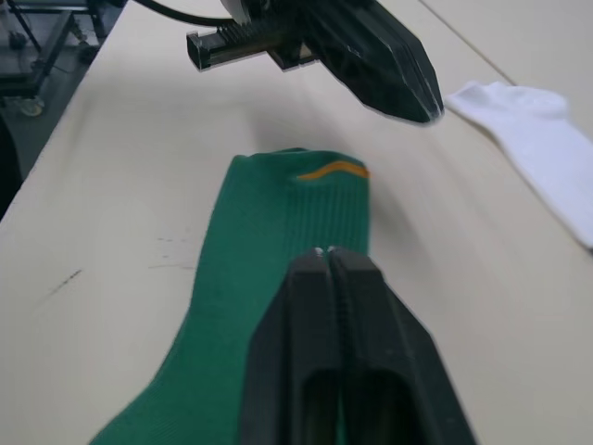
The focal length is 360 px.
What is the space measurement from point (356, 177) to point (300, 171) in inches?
1.27

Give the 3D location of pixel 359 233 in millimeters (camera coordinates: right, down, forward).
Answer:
(32, 5, 186)

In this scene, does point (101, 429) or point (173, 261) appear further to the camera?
point (173, 261)

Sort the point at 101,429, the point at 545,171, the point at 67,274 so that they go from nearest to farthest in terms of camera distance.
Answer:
1. the point at 101,429
2. the point at 67,274
3. the point at 545,171

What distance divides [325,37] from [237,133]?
0.116m

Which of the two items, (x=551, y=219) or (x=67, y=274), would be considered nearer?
(x=67, y=274)

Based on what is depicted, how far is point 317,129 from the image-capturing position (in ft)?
0.884

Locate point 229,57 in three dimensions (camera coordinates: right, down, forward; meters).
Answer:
(-0.030, -0.075, 0.164)

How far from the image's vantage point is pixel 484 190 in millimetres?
242

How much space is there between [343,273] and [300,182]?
13.0cm

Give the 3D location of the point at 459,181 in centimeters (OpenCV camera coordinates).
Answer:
(11.2, -2.9, 24.6)

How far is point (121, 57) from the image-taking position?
31.8cm

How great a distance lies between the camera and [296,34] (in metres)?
0.170

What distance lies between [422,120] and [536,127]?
228 millimetres

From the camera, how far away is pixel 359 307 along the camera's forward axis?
6.8 cm

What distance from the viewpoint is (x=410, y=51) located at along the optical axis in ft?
0.447

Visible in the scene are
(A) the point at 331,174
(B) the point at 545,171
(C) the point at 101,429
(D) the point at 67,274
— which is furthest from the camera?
(B) the point at 545,171

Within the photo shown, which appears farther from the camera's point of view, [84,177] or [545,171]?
[545,171]

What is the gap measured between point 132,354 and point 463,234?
18.4cm

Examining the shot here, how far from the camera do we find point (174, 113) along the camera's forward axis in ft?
0.870

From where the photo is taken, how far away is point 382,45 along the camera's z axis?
13.5cm

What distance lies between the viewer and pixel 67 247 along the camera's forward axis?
0.178 m

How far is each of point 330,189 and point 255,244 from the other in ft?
0.175
